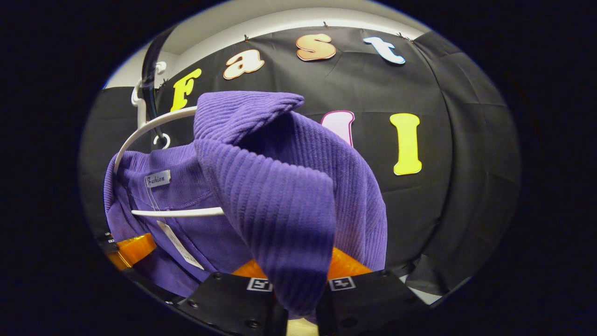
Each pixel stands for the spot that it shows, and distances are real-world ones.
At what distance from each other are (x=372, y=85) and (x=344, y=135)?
0.979 feet

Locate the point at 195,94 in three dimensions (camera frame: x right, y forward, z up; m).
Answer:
(-0.580, 0.568, 0.490)

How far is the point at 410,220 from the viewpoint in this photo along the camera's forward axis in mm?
549

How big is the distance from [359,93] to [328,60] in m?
0.236

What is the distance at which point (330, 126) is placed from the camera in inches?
20.95

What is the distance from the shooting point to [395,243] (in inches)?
23.16

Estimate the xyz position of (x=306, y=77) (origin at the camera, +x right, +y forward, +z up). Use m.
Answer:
(0.030, 0.511, 0.449)

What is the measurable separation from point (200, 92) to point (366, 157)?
91.0 cm

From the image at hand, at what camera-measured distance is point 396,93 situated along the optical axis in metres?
0.462

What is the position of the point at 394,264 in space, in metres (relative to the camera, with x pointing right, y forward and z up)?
(0.614, 0.628, -0.679)

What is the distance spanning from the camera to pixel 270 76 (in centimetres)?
52.7

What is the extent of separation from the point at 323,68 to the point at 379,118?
34.2cm

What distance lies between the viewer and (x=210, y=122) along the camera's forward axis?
6.0 centimetres

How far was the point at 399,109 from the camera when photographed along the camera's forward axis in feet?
1.548

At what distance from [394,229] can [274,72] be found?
100.5 cm

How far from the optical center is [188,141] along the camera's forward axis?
622 mm

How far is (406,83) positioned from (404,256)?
1095 millimetres

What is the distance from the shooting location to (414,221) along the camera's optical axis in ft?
1.790
